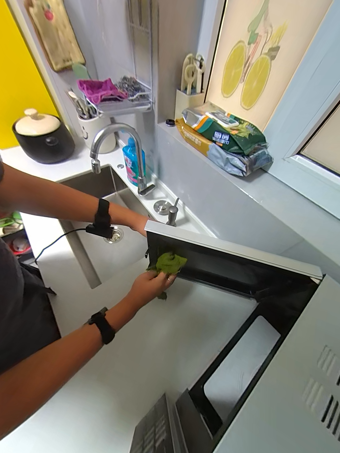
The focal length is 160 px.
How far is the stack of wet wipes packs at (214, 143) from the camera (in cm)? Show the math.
Opposite edges: (185, 108), (265, 168)
Physical size ≈ 30.8 cm
Size in pixels = sqrt((265 - 185)^2 + (168 - 108)^2) = 100 px
Depth = focal length * physical size / size in pixels = 160 * 30.8 / 100 = 49.3 cm
